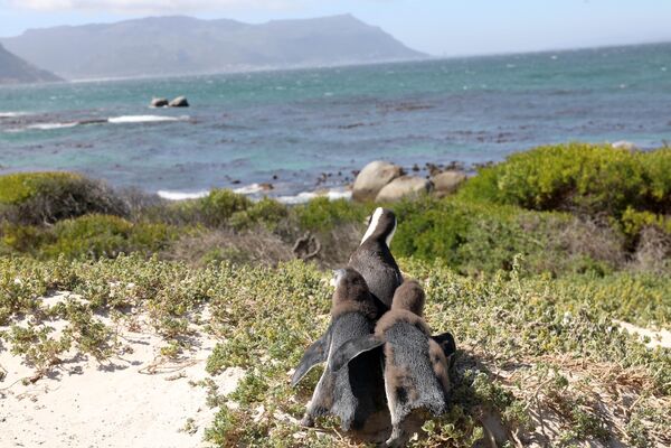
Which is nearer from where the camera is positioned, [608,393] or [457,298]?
[608,393]

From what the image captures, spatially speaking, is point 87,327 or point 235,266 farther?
point 235,266

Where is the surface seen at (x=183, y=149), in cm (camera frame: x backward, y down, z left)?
(-4175, -420, 855)

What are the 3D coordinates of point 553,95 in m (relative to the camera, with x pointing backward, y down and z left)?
(-68.00, -11.77, -20.00)

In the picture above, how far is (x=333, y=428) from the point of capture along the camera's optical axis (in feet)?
15.0

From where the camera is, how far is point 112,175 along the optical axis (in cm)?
3359

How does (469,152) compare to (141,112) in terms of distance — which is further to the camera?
(141,112)

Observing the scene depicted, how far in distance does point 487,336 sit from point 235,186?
24.8m

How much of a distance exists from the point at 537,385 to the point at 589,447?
20.0 inches

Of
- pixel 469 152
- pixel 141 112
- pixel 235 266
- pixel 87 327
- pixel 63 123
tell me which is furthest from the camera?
pixel 141 112

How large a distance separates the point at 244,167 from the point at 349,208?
21672 mm

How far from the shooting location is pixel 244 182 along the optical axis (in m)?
30.9

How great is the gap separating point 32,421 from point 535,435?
3.53 meters

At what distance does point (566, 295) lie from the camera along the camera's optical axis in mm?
7844

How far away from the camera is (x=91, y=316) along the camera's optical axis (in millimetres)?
6371

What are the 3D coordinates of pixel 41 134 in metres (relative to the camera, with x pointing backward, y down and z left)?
(-52.31, -6.29, 20.76)

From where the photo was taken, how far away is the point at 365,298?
473 centimetres

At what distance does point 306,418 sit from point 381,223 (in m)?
1.40

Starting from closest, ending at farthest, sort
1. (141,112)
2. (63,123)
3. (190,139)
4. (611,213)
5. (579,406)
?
(579,406), (611,213), (190,139), (63,123), (141,112)

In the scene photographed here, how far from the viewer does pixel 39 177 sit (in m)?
14.4

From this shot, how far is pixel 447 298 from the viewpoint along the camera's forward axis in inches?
271

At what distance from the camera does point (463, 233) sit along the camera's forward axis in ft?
36.3

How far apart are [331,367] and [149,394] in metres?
1.81
